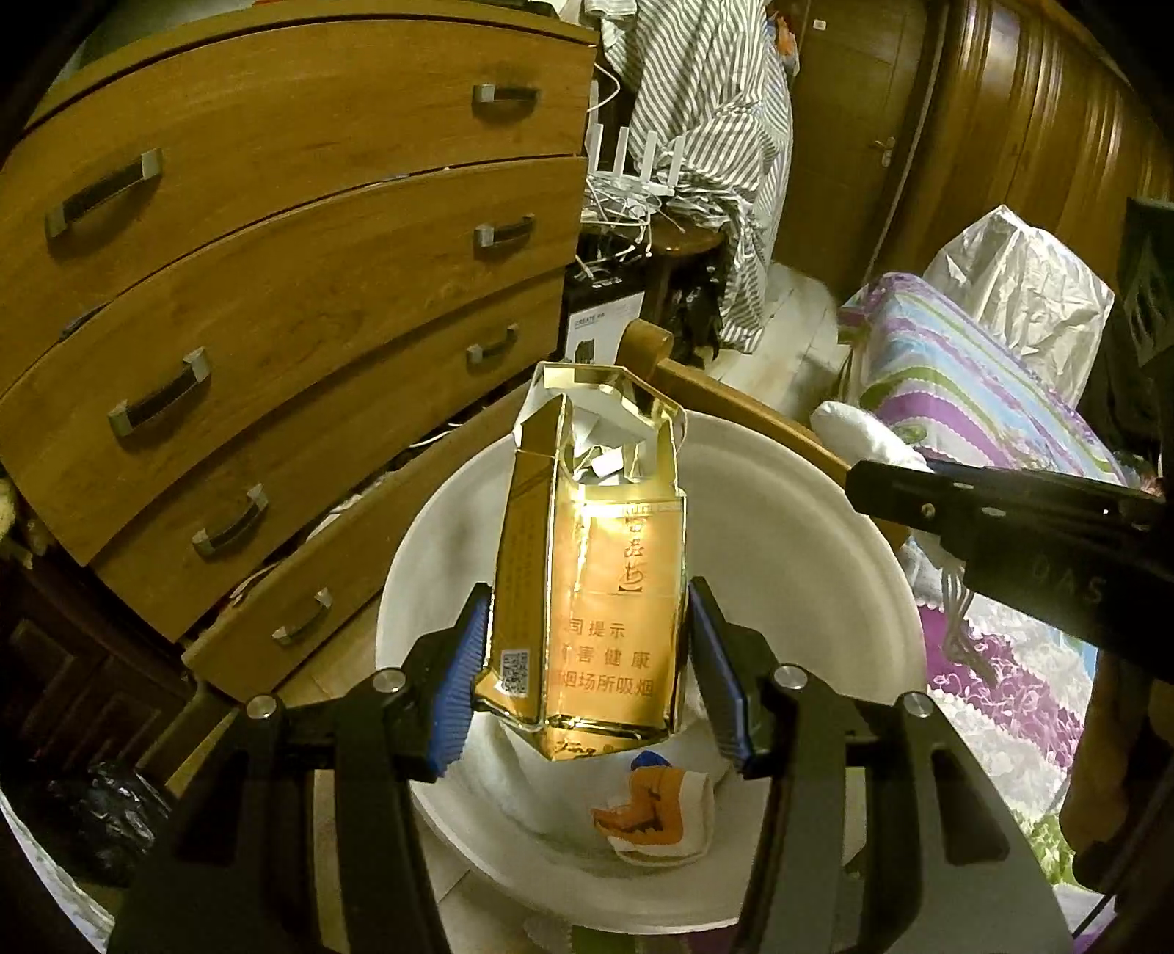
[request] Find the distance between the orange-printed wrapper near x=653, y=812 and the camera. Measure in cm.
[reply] 20.4
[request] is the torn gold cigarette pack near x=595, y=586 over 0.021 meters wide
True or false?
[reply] true
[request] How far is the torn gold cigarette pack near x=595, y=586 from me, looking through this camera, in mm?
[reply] 99
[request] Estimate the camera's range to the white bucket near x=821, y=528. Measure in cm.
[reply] 22.4
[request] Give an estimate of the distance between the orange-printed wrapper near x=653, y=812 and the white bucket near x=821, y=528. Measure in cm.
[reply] 18.6
